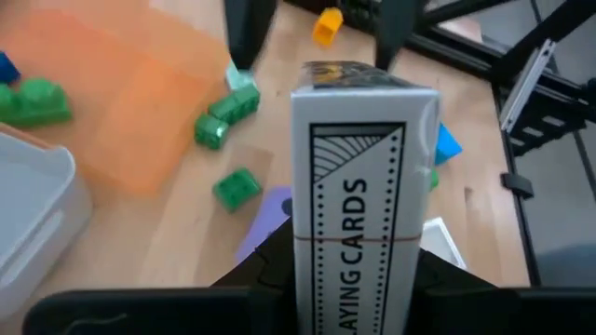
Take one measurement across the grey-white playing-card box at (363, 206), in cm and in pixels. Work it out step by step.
Physical size ~ 2.3 cm
Edge pixels: (293, 206), (425, 206)
Size in the image = 425 - 293 = 132 px
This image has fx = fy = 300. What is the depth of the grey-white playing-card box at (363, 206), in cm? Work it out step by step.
Depth = focal length * physical size / size in the image = 300 * 2.3 / 132 = 5.2 cm
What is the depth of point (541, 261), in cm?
42.0
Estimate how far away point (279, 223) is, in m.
0.331
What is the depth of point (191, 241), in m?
0.296
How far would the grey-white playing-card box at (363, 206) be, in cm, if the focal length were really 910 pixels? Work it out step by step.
Depth = focal length * physical size / size in the image = 910 * 2.3 / 132 = 15.9 cm
